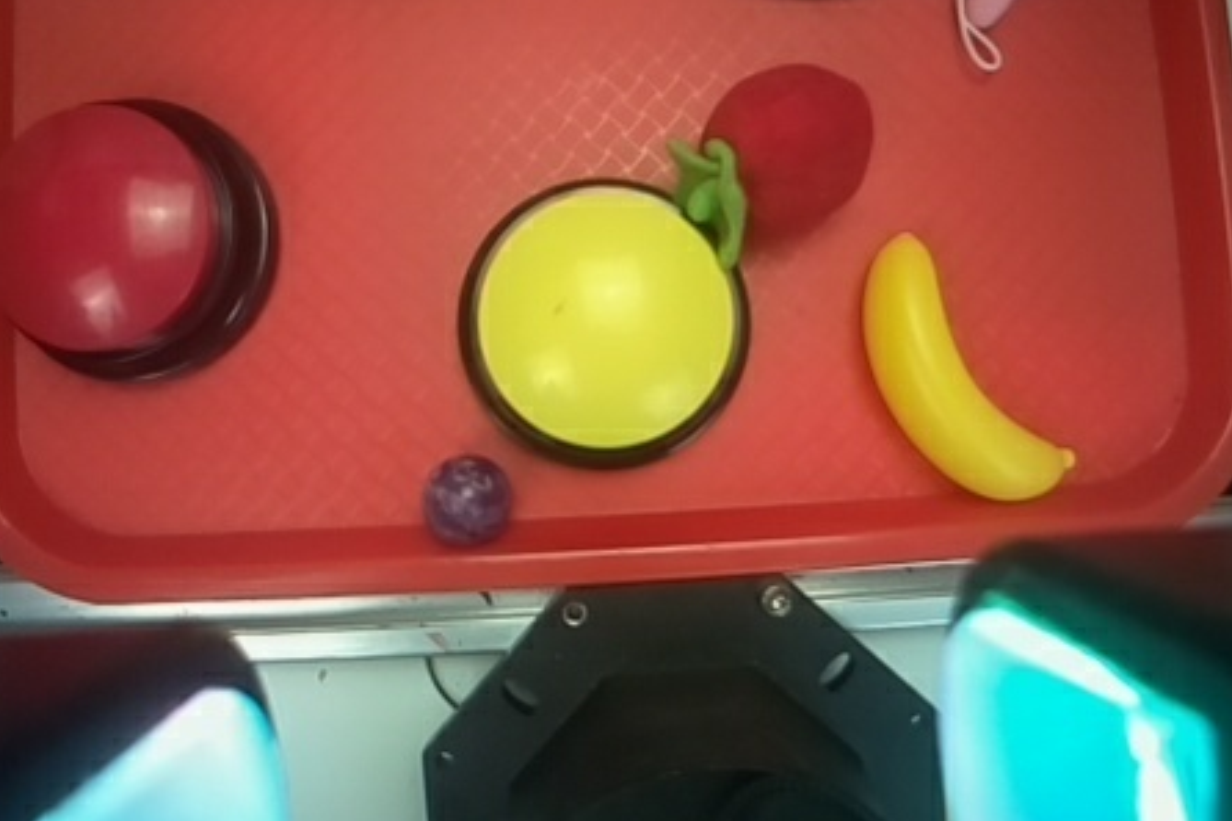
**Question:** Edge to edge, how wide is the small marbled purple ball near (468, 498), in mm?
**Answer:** 26 millimetres

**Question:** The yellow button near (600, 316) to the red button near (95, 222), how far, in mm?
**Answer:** 140 millimetres

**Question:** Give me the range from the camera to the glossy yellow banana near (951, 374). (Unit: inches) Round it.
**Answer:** 10 inches

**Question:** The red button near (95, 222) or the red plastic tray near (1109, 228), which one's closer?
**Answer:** the red button

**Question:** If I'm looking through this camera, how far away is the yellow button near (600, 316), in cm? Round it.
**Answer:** 25 centimetres

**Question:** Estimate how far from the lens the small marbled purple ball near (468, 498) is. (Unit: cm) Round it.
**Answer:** 26 centimetres

